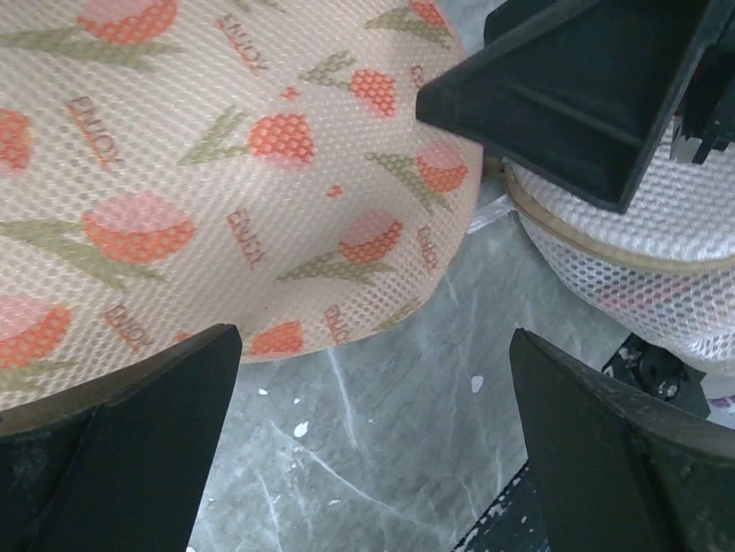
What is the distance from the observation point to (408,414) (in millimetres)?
272

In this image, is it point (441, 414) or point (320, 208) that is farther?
point (441, 414)

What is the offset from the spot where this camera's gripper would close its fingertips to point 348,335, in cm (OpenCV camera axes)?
(-0.9, 0.6, 5.4)

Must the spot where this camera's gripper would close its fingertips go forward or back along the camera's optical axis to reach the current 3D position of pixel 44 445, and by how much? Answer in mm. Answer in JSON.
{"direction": "back", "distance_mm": 80}

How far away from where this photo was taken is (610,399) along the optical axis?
8.8 centimetres

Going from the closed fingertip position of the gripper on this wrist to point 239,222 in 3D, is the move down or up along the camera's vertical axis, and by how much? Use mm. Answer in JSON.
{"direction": "up", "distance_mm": 36}

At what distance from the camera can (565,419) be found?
0.100 m

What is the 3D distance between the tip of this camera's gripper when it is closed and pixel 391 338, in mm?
114

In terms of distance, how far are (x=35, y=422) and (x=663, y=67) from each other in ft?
0.524

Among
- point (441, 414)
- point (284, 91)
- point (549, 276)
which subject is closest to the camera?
point (284, 91)

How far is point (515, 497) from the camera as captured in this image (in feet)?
1.030

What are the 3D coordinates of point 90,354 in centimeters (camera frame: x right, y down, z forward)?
(-8.7, 2.5, 16.0)

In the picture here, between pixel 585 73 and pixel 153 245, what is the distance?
13.9 centimetres

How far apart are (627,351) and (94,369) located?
327mm

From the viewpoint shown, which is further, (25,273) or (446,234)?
(446,234)

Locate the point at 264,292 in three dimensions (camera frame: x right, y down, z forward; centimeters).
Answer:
(-3.6, 0.6, 17.9)

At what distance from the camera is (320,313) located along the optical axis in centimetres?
19.6

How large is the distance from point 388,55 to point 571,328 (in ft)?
0.702

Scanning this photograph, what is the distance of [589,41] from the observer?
0.134 metres

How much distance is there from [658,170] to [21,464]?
0.237 m

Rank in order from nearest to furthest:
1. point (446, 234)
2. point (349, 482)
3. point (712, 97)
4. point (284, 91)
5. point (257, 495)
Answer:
point (712, 97)
point (284, 91)
point (446, 234)
point (257, 495)
point (349, 482)

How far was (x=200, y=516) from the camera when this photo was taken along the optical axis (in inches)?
9.10

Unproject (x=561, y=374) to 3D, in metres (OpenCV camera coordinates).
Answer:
(0.041, 0.021, 0.102)

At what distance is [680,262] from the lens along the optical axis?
0.204m

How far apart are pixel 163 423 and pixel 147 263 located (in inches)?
2.76

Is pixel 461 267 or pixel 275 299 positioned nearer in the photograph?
pixel 275 299

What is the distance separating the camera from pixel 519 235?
290 mm
